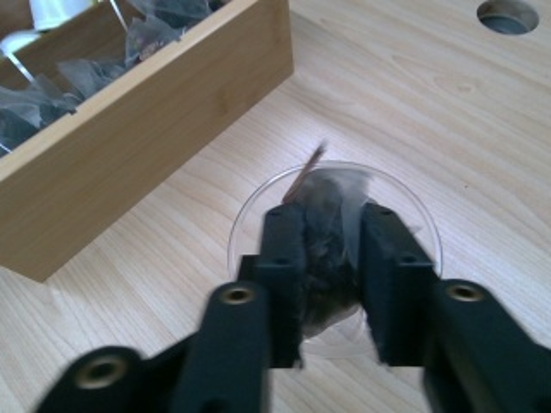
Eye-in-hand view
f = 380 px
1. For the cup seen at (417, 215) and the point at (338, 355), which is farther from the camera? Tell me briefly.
The cup seen at (417, 215) is further.
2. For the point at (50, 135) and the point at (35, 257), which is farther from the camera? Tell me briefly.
The point at (35, 257) is further.
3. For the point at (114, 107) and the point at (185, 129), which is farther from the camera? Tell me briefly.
The point at (185, 129) is further.
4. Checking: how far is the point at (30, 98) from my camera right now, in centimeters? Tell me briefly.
Somewhere near 20.8 cm.
